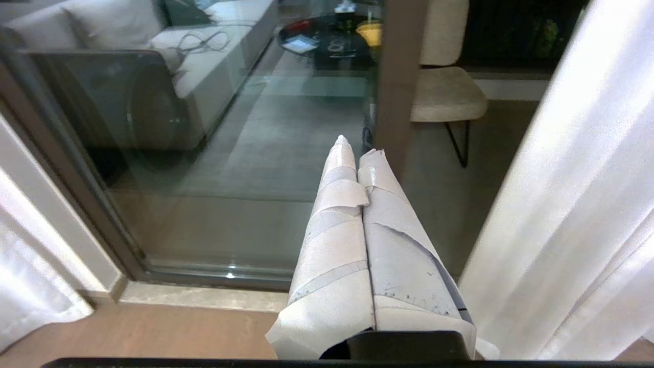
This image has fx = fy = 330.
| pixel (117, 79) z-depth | 75 cm |
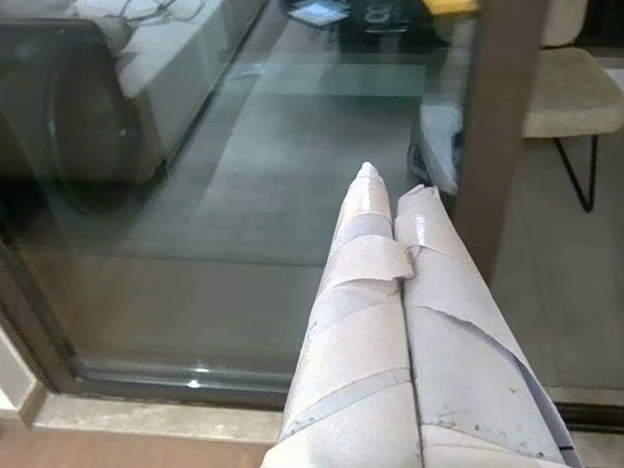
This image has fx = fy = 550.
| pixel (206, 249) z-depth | 101 cm |
